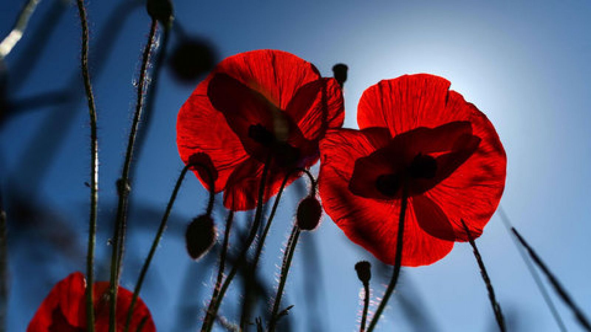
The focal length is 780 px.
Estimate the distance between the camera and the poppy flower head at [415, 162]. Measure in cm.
28.7 cm.
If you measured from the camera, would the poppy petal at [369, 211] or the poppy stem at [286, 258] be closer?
The poppy stem.
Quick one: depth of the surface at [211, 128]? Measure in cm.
29.2 cm.
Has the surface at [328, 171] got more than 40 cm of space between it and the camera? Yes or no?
No.
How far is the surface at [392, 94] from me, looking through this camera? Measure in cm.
28.8 cm.
